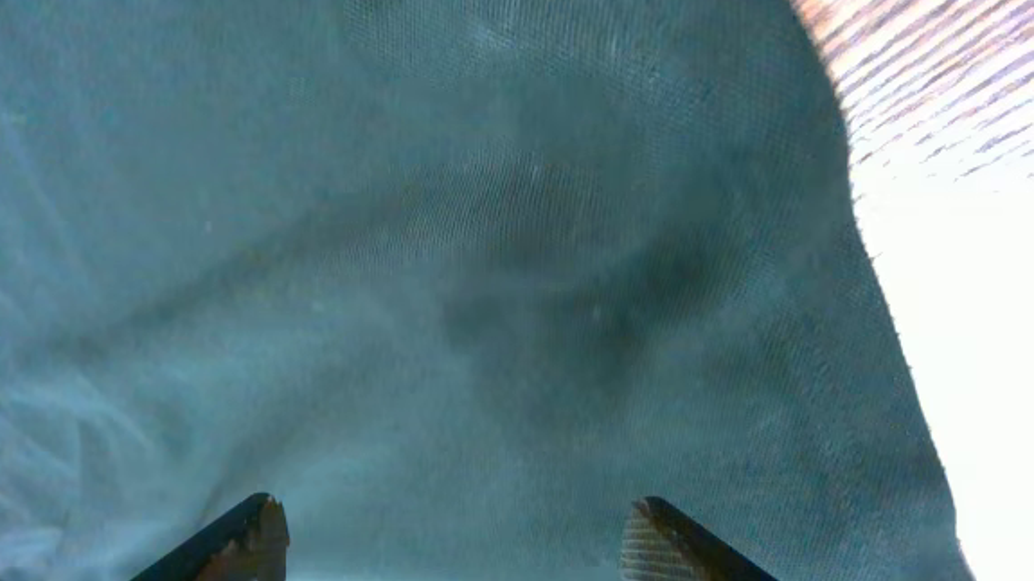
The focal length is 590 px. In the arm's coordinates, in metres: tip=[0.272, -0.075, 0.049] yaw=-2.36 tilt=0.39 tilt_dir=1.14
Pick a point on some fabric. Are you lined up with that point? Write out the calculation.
Fabric: at (396, 258)
Going straight down, the gripper lands at: (540, 338)
Error right in the picture ~ -0.038 m
Error up in the picture ~ 0.015 m
Picture right, in the arm's axes = (cos(yaw), sin(yaw)) = (cos(-2.36), sin(-2.36)) = (-0.710, -0.704)
Picture up, in the arm's axes = (-sin(yaw), cos(yaw)) = (0.704, -0.710)
Move = error right * picture right + error up * picture up = -0.038 * (-0.710, -0.704) + 0.015 * (0.704, -0.710) = (0.038, 0.016) m
Goal = tip + move = (0.272, -0.075) + (0.038, 0.016) = (0.310, -0.059) m
Distance to move = sqrt(0.038**2 + 0.016**2) = 0.041 m
Lined up (within 0.02 m)? 0.041 >= 0.02, so no
